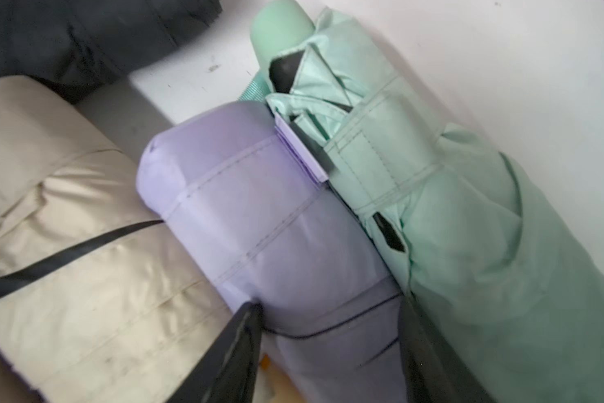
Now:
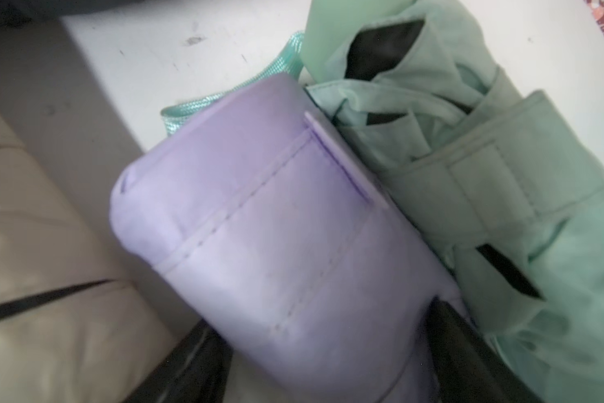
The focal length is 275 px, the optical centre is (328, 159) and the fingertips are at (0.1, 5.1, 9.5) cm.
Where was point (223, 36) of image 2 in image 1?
[232, 60]
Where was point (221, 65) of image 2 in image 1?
[233, 81]
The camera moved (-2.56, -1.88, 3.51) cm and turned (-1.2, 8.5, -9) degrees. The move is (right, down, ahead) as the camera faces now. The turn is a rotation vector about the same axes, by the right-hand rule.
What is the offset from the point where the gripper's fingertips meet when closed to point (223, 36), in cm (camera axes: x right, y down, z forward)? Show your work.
In image 1: (232, 60)
Lens distortion: small, but non-square pixels can throw off triangulation
Depth ≈ 11.4 cm
Right of the camera ≈ -4.4 cm
Down from the camera ≈ -4.8 cm
From the fingertips = (right, down, depth) - fingertips = (-4.4, -4.8, 11.4) - (0.1, 5.1, 9.5) = (-4.5, -9.9, 1.9) cm
Would the fingertips close on that exact spot? no
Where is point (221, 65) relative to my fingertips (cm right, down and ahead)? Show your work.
In image 1: (233, 81)
Lens distortion: small, but non-square pixels can throw off triangulation
Depth ≈ 11.2 cm
Right of the camera ≈ -4.4 cm
Down from the camera ≈ -3.5 cm
From the fingertips = (right, down, depth) - fingertips = (-4.4, -3.5, 11.2) - (0.1, 5.1, 9.5) = (-4.5, -8.6, 1.7) cm
Would the fingertips close on that exact spot? no
